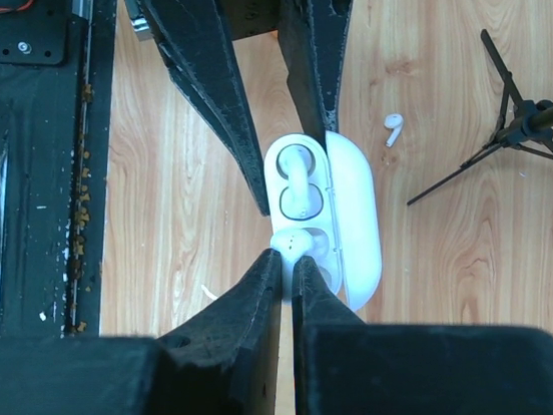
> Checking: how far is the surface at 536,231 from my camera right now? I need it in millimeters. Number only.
409
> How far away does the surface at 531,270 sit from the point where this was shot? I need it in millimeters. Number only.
408
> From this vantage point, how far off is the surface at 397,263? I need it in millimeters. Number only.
414
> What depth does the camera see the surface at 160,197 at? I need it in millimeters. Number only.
427
